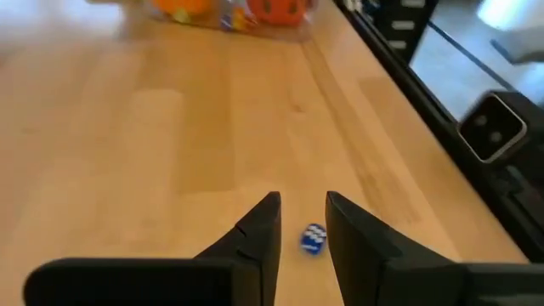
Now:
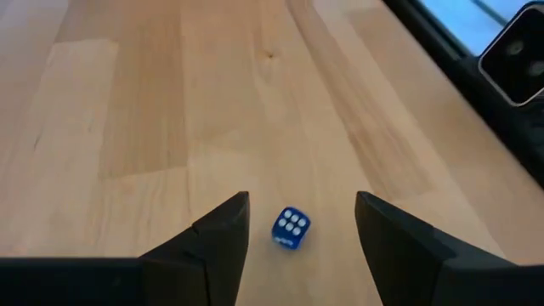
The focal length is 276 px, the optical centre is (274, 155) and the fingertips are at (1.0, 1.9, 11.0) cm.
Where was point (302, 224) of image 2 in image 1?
[324, 235]
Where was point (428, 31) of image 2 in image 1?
[422, 100]
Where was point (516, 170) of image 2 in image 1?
[483, 210]
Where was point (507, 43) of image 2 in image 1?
[475, 116]
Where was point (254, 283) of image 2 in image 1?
[289, 282]
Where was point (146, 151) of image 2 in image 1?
[207, 177]
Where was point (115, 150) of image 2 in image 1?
[184, 174]
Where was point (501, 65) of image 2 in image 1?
[472, 131]
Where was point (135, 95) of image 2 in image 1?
[197, 134]
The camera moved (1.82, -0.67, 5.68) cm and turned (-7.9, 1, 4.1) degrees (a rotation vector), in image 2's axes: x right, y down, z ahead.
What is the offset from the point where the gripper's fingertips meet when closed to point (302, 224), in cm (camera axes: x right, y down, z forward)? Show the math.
Match in image 1: (324, 235)
Lens distortion: small
Without the rotation = (324, 235) rotated by (7.9, -1, -4.1) degrees = (322, 191)
Disparity in y = 191 - 224 = -33 px
Pixels from centre = 191 - 155 = 36 px
Depth = (focal length · move down - pixels from centre · move ahead) / disparity = (276 · (-0.67) - 36 · 5.68) / (-33) = (-184.92 - 204.48) / (-33) = -389.4 / (-33) = 11.8 cm
Right of the camera = (x - centre x) · depth / focal length = (302 - 274) · 11.8 / 276 = 1.2 cm
Down from the camera = (y - centre y) · depth / focal length = (224 - 155) · 11.8 / 276 = 3.0 cm
From the fingertips = (right, down, depth) - fingertips = (1.2, 3.0, 11.8) - (1.0, 1.9, 11.0) = (0.2, 1.1, 0.8) cm
Between the fingers? maybe
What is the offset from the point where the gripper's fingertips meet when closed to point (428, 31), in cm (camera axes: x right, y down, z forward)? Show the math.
Match in image 1: (422, 100)
Lens distortion: small
Without the rotation = (422, 100) rotated by (7.9, -1, -4.1) degrees = (416, 49)
Disparity in y = 49 - 31 = 18 px
Pixels from centre = 49 - 155 = -106 px
Depth = (focal length · move down - pixels from centre · move ahead) / disparity = (276 · (-0.67) - (-106) · 5.68) / 18 = (-184.92 - (-602.08)) / 18 = 417.16 / 18 = 23.2 cm
Right of the camera ≈ 13.1 cm
Down from the camera ≈ -10.6 cm
From the fingertips = (right, down, depth) - fingertips = (13.1, -10.6, 23.2) - (1.0, 1.9, 11.0) = (12.1, -12.5, 12.2) cm
Between the fingers? no
